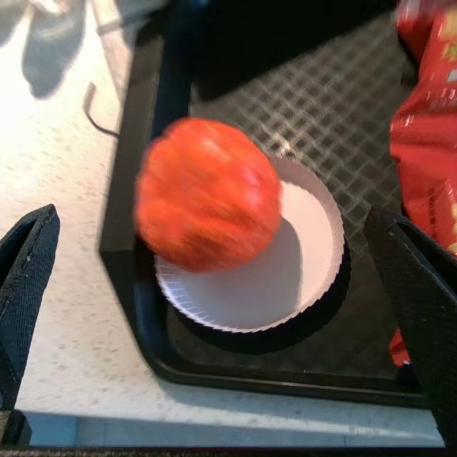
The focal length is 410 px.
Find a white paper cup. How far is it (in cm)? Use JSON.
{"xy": [245, 299], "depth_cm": 24.6}
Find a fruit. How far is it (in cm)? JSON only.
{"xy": [208, 183], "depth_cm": 19.9}
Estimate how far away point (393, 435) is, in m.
0.209
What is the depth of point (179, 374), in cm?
24.0
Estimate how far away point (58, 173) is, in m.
0.358
